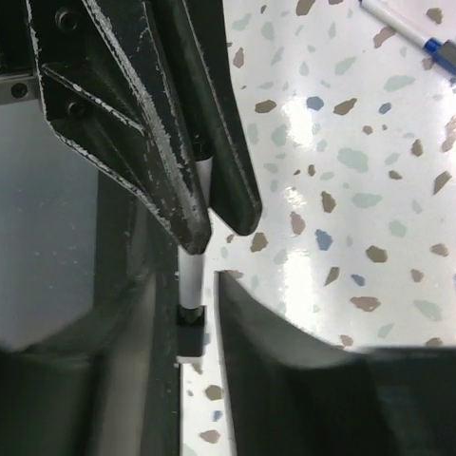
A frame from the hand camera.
- Is the blue-capped marker rightward of where the gripper currently is? Return a boolean.
- True
- If the gripper moves 9 centimetres in the direction it points, is it still short of the blue-capped marker, or not? Return a boolean.
- True
